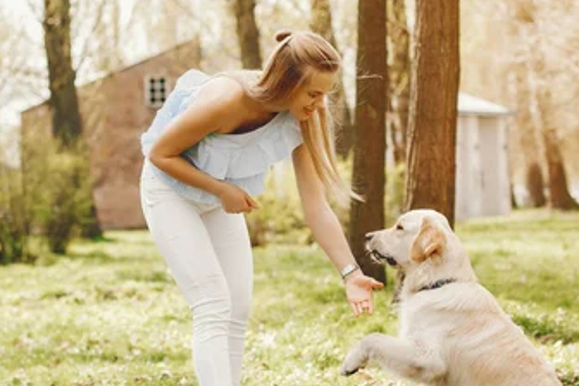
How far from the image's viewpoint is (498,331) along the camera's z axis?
16.7 feet

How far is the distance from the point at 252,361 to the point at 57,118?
1894cm

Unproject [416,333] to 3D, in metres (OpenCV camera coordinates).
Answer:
(0.68, 0.76, 5.18)

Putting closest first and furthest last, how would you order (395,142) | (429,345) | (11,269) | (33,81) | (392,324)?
(429,345)
(392,324)
(11,269)
(395,142)
(33,81)

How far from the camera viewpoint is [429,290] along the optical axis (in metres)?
5.29

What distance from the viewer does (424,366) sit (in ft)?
16.4

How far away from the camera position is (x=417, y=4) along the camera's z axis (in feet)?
32.2

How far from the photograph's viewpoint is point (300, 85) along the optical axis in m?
4.84

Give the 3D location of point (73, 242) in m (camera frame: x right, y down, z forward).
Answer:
(-4.91, 1.12, 21.73)

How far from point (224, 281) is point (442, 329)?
3.89 feet

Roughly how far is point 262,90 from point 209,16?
26230 millimetres

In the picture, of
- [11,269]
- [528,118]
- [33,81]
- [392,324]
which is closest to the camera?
[392,324]

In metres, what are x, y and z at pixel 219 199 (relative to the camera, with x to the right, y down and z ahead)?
(-0.37, 0.03, 5.05)

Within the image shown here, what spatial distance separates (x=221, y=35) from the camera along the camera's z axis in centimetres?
2987

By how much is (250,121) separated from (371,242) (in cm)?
107

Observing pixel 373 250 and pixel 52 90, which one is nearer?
pixel 373 250

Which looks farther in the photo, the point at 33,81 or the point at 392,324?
the point at 33,81

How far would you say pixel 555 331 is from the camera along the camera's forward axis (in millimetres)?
9197

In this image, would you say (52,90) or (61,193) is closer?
(61,193)

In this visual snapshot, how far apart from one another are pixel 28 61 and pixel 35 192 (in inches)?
440

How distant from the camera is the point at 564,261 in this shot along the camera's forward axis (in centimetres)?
1628

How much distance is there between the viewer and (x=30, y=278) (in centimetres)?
1644

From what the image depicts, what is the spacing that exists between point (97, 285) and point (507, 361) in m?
10.6
